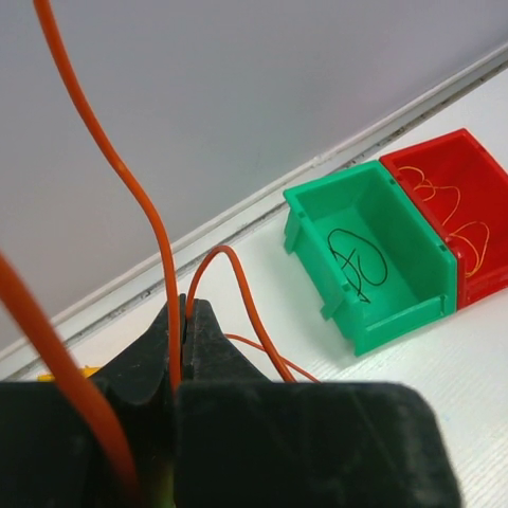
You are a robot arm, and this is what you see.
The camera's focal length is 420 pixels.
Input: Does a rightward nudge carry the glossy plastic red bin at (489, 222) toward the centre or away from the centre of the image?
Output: away from the centre
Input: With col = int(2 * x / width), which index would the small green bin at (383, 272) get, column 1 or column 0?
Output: column 1
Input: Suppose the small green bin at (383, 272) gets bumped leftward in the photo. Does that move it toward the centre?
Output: yes
